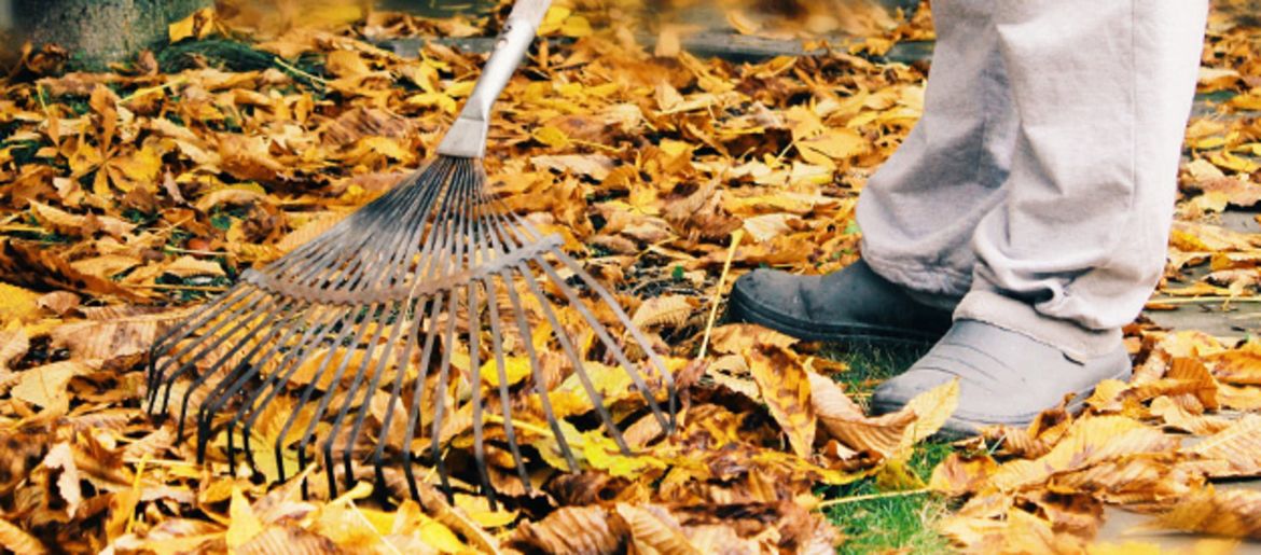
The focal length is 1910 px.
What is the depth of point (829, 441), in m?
1.645
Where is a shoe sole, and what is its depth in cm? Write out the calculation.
Location: (974, 427)
Endpoints: (876, 414), (1128, 376)
Apparent size = √((1128 - 876)² + (414 - 376)²) = 255 px
Actual size ≈ 22.9 cm
Distance = focal length × actual size / apparent size = 1910 × 22.9 / 255 = 171.5 cm
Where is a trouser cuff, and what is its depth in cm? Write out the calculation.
Location: (1037, 324)
Endpoints: (959, 302), (1113, 348)
Apparent size = √((1113 - 959)² + (348 - 302)²) = 161 px
Actual size ≈ 15.0 cm
Distance = focal length × actual size / apparent size = 1910 × 15.0 / 161 = 178.0 cm
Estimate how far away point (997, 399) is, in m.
1.739
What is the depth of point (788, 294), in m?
2.001
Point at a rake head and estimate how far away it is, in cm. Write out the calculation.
Location: (405, 342)
Endpoints: (148, 376), (628, 319)
Apparent size = √((628 - 148)² + (376 - 319)²) = 483 px
Actual size ≈ 43.5 cm
Distance = focal length × actual size / apparent size = 1910 × 43.5 / 483 = 172.0 cm
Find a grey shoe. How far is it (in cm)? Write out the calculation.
Location: (998, 377)
Endpoints: (876, 387), (1128, 370)
Apparent size = √((1128 - 876)² + (387 - 370)²) = 253 px
Actual size ≈ 23.3 cm
Distance = focal length × actual size / apparent size = 1910 × 23.3 / 253 = 175.9 cm
